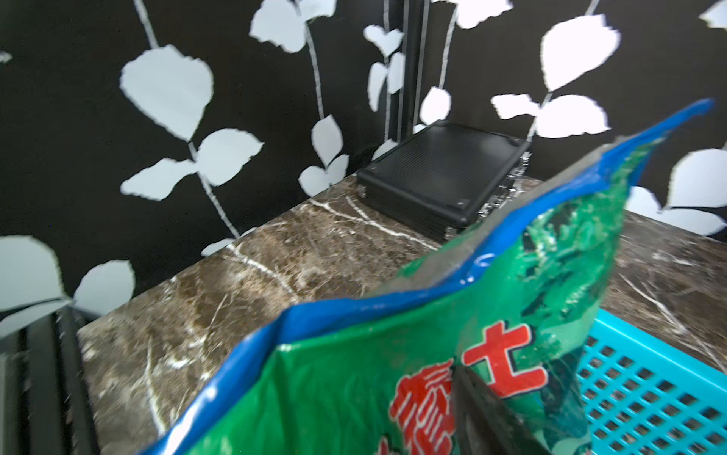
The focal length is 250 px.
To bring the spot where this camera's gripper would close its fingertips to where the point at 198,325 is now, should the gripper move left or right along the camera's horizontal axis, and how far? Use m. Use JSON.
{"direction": "left", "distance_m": 0.196}

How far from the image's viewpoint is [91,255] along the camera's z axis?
1.070ft

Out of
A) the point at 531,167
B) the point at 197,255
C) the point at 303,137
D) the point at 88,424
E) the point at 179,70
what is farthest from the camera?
the point at 531,167

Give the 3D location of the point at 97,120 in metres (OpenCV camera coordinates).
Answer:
(-0.292, -0.118, 0.282)

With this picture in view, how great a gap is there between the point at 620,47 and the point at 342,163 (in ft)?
1.604

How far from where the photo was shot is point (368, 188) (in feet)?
1.407

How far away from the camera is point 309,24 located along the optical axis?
40.7 cm

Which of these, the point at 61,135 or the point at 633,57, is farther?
the point at 633,57

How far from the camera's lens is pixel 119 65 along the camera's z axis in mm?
277

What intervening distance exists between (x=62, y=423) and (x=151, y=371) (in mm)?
70

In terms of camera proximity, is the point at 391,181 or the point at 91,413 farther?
the point at 391,181

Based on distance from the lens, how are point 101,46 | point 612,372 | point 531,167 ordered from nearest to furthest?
point 612,372 → point 101,46 → point 531,167

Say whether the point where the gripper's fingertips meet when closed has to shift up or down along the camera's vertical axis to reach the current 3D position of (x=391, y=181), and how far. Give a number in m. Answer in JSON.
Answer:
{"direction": "up", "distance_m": 0.129}

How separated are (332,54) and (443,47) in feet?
0.848

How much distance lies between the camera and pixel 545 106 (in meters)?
0.472

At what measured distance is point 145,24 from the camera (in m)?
0.278

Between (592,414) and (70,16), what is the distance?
1.869ft

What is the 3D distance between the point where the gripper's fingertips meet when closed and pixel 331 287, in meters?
0.240

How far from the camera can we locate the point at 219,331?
30.3 centimetres

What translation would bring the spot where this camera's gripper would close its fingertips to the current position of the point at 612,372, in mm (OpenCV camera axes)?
(186, 44, 92)

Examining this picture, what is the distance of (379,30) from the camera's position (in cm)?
50.9

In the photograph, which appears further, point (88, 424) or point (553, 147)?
point (553, 147)

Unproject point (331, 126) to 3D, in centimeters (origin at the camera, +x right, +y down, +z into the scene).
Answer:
(-5.8, -20.6, 52.3)

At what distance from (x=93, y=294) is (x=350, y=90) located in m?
0.519

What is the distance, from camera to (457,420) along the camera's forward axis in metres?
0.085

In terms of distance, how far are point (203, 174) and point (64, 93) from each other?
14.9cm

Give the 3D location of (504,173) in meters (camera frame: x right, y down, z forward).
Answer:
(0.227, -0.089, 0.401)
